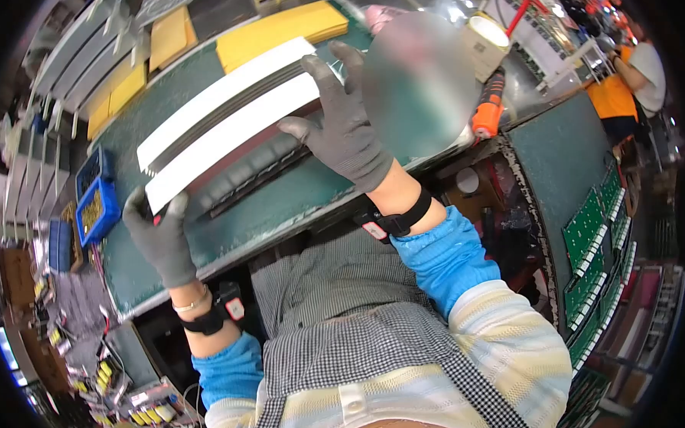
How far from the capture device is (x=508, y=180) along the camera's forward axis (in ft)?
2.158

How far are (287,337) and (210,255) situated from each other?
186 millimetres

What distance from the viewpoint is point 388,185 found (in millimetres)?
276

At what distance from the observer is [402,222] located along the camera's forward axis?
0.296m

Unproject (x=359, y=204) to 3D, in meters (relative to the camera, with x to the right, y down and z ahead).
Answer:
(0.027, -0.015, 0.377)

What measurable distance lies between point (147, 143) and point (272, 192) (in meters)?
0.220

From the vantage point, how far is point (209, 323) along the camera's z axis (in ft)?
0.864

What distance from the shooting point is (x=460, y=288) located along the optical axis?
0.830 ft

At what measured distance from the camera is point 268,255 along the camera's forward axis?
18.93 inches

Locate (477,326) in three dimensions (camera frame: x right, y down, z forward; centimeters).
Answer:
(14.2, 11.8, 19.5)

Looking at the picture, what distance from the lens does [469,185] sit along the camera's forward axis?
2.550 ft

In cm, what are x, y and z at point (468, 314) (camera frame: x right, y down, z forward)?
(14.2, 11.2, 21.7)

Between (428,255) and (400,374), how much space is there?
16.0 centimetres

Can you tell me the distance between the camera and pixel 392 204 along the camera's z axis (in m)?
0.286

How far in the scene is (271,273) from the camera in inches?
18.20

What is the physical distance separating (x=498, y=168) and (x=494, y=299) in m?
0.621

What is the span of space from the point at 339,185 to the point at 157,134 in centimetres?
29.3

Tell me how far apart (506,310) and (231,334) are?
366mm
